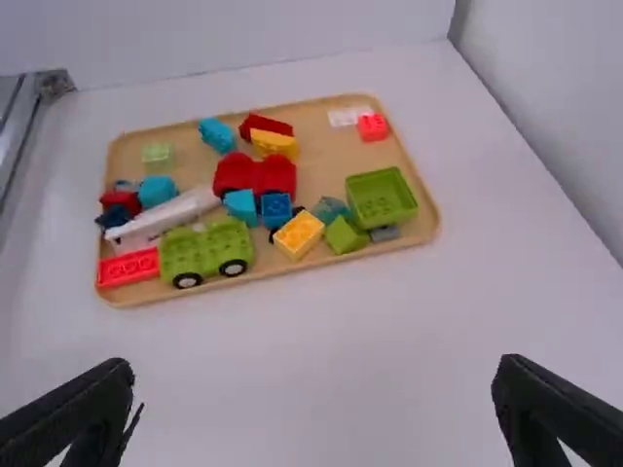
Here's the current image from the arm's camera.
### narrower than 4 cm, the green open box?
No

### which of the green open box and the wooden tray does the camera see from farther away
wooden tray

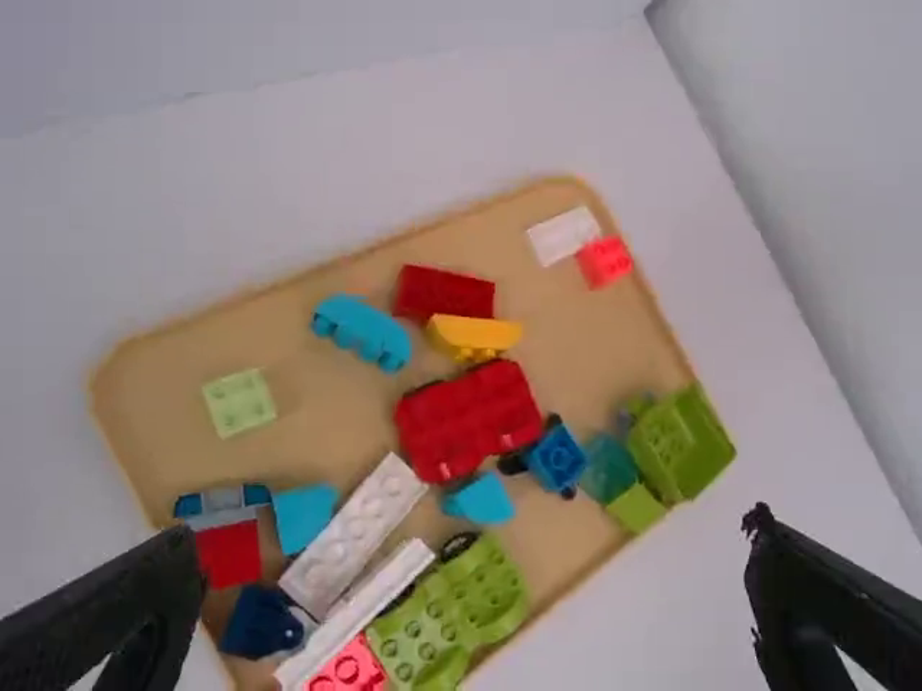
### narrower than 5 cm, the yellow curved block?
Yes

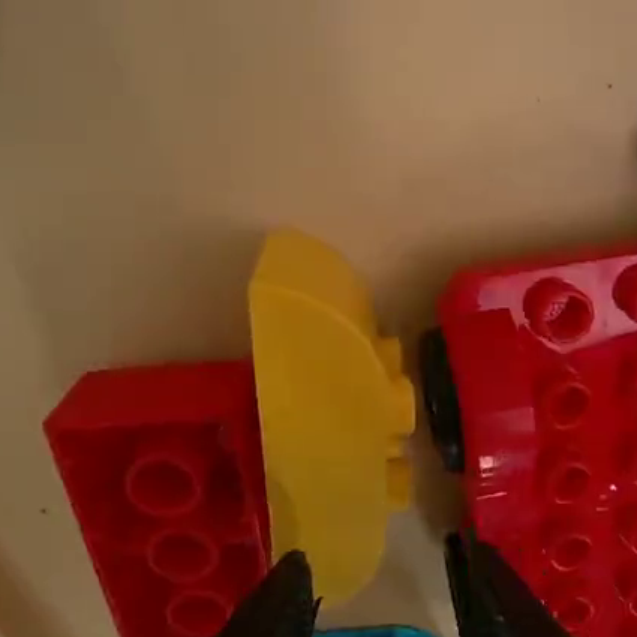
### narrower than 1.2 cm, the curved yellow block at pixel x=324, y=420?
No

